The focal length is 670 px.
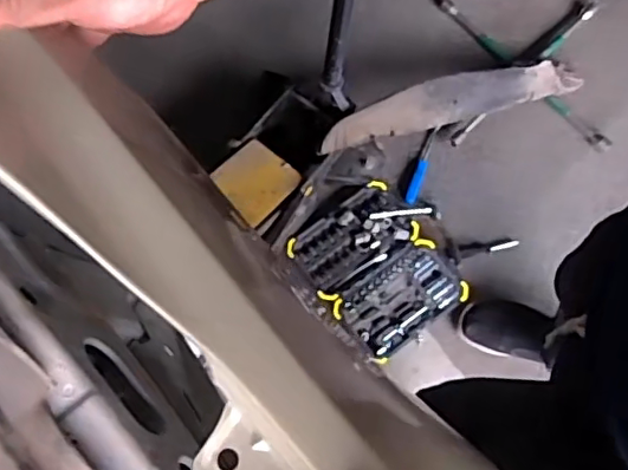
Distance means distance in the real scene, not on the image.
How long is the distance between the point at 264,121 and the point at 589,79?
29.61 inches

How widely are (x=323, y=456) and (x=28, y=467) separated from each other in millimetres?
167

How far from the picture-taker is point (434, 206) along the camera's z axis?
1.468m

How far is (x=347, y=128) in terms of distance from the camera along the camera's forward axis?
4.275ft

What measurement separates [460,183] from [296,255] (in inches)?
15.89

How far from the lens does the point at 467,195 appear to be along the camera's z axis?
1.495 m

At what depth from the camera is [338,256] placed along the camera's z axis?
141.7 centimetres

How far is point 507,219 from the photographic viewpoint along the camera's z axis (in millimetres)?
1483

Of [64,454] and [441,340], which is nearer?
[64,454]

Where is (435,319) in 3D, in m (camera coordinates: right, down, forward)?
(0.253, 0.176, 1.410)

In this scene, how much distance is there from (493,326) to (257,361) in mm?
1122

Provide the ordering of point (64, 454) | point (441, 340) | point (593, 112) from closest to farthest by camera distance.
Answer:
point (64, 454) < point (441, 340) < point (593, 112)

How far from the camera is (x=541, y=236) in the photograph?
4.836 feet

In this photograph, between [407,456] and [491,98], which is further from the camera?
[491,98]

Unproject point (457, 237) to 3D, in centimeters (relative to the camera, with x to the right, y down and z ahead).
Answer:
(30.6, 0.6, 145.6)

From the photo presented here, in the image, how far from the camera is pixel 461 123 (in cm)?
146.8

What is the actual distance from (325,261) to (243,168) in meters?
0.273

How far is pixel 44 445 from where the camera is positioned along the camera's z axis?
14.71 inches

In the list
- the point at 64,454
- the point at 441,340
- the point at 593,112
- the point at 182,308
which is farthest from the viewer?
the point at 593,112

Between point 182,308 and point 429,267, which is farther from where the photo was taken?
point 429,267

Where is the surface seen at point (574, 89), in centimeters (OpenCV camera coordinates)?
(58.5, -32.9, 154.7)

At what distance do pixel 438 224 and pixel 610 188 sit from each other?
0.400 meters

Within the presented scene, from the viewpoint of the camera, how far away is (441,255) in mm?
1436
